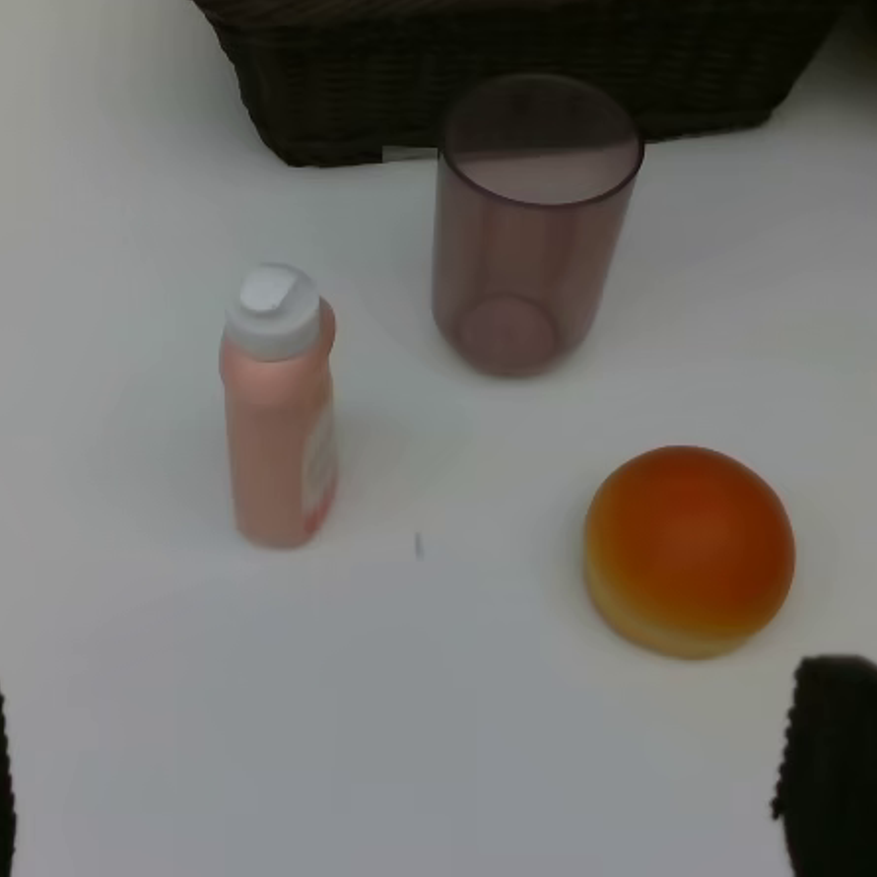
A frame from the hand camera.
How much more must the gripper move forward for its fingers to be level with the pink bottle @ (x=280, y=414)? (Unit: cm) 22.1
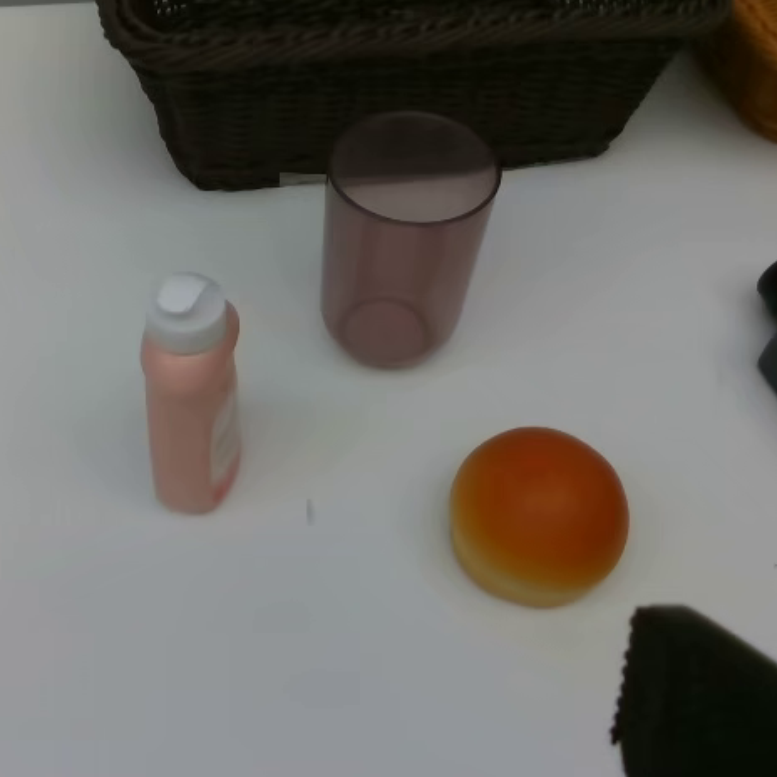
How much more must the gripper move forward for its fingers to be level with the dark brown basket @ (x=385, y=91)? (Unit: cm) 40.0
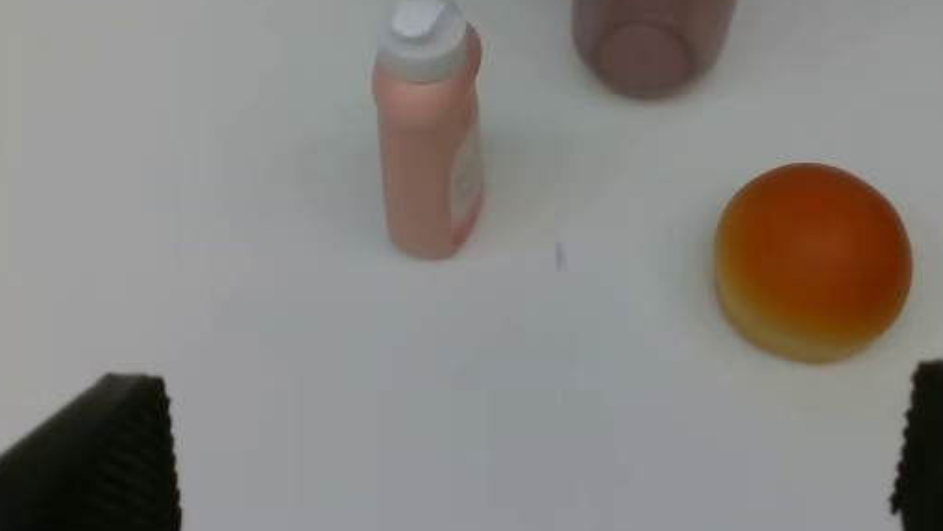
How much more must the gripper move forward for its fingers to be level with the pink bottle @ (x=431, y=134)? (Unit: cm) 22.2
